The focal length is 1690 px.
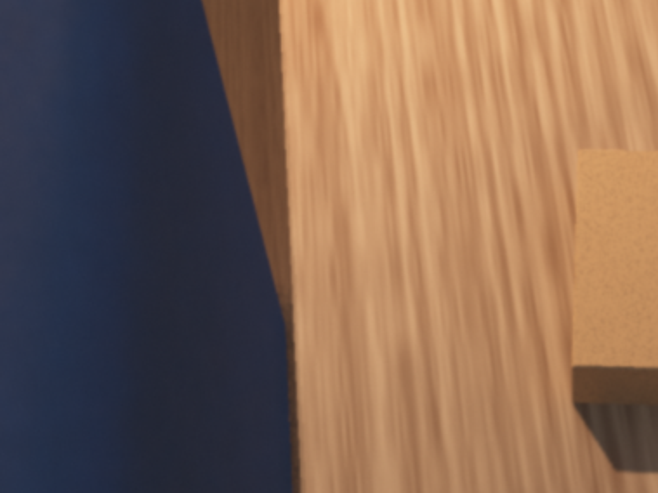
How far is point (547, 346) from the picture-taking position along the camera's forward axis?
2.363ft

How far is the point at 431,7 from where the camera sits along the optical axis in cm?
84.3

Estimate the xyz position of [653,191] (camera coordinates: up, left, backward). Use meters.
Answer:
(0.023, -0.138, -0.725)

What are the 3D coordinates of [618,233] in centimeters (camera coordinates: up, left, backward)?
(0.5, -12.2, -71.4)

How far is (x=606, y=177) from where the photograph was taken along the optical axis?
0.732 meters

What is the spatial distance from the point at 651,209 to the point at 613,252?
0.028 meters

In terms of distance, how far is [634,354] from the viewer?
0.679m

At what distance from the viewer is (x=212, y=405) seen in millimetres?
1080

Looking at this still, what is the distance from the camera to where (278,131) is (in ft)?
5.748

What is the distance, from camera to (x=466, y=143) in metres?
0.790

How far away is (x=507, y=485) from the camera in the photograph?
2.245 ft

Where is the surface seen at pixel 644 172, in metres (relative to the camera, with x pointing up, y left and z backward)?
(0.032, -0.136, -0.731)

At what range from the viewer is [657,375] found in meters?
0.678

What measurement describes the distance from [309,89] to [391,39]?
4.9 centimetres
